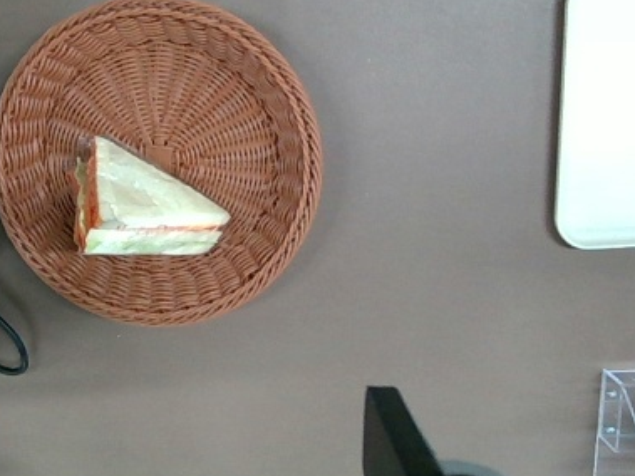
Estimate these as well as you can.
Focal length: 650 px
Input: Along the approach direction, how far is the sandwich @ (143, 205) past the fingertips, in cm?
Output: 37.1 centimeters ahead.
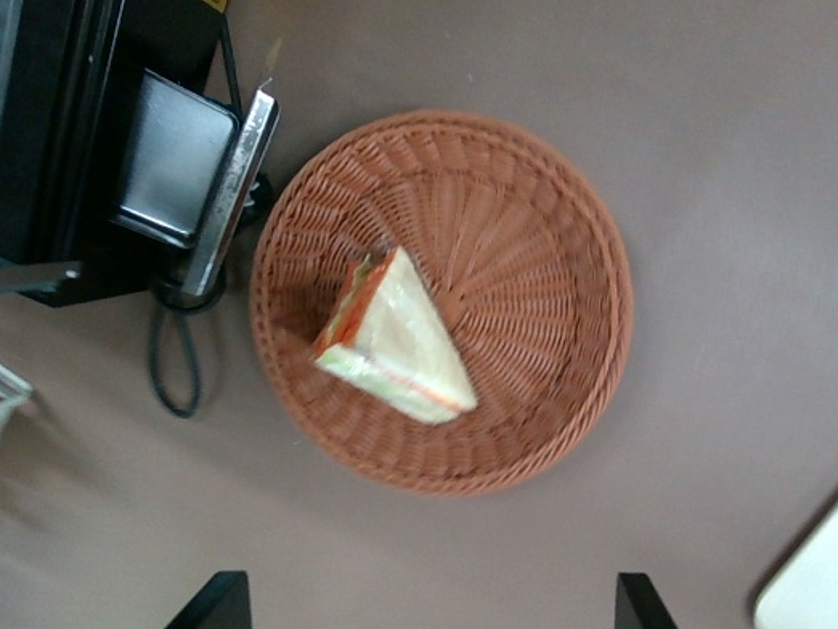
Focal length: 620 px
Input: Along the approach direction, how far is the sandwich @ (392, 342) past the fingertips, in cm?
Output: 27.5 centimeters ahead.
